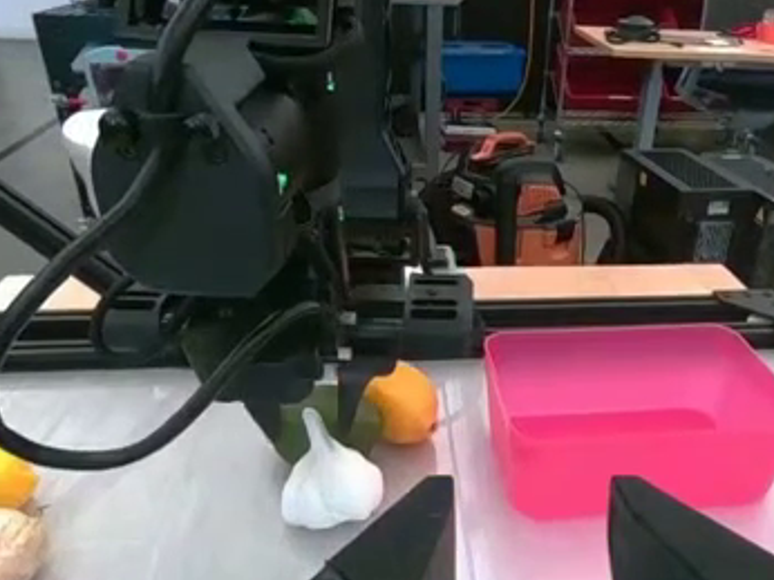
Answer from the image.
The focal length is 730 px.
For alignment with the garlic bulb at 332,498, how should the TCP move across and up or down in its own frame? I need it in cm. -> 9.1 centimetres to the left; 15.9 centimetres down
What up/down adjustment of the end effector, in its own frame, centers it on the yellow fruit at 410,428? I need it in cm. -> 14.3 centimetres down
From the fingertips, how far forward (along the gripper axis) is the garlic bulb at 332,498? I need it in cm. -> 28.0 centimetres
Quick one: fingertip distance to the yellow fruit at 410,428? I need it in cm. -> 37.6 centimetres
